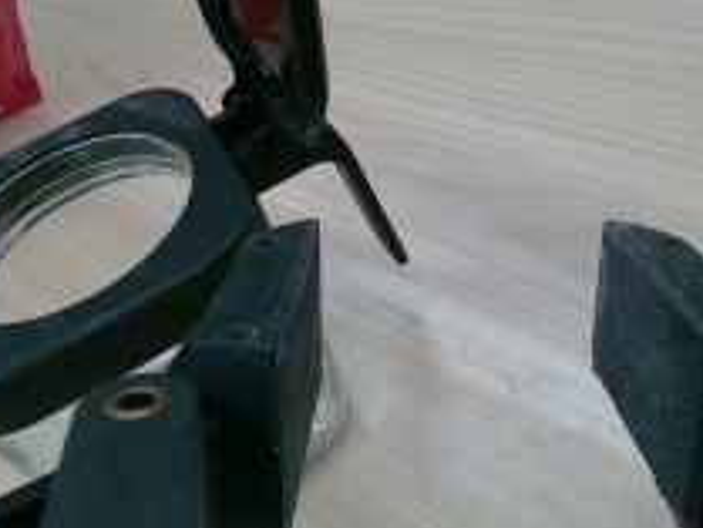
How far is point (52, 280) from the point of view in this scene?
0.902 ft

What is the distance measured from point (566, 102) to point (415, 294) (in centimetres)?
10.2

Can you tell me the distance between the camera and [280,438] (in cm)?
7.4

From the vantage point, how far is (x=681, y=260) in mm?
86

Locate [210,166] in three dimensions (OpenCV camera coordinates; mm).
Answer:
(-30, -21, 158)

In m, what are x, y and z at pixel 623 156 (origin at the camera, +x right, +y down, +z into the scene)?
(0.093, -0.037, 0.242)

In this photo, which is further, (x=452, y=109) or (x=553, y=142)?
(x=452, y=109)

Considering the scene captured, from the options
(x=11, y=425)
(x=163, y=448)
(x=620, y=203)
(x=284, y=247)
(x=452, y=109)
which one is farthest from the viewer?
(x=452, y=109)

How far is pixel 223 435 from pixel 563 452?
0.422 ft

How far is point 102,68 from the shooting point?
1.239 ft

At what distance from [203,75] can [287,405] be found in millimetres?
296

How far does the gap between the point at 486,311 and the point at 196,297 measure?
103mm

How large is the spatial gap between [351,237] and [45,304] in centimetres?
11.2

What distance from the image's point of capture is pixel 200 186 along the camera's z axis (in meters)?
0.15

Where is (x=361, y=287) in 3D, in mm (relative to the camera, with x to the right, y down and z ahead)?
(4, 7, 234)

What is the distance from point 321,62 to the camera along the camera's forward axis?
11.2cm

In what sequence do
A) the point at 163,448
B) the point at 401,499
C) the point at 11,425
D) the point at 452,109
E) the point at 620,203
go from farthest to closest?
the point at 452,109 → the point at 620,203 → the point at 401,499 → the point at 11,425 → the point at 163,448

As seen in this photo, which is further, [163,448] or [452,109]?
[452,109]

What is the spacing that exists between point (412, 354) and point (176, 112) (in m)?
0.09

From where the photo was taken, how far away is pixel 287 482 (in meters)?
0.08

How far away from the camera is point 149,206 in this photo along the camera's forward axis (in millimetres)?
290

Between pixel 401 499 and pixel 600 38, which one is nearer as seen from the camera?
pixel 401 499

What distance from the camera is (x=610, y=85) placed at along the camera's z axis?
0.27 m
